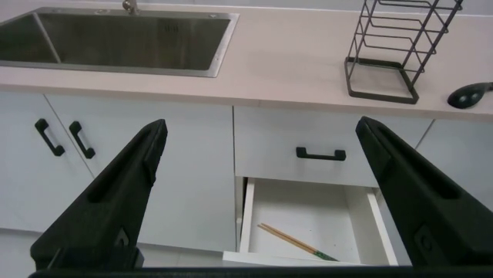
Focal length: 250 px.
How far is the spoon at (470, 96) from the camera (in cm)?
45.2
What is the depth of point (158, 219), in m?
0.777
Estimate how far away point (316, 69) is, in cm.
53.7
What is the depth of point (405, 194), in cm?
9.3
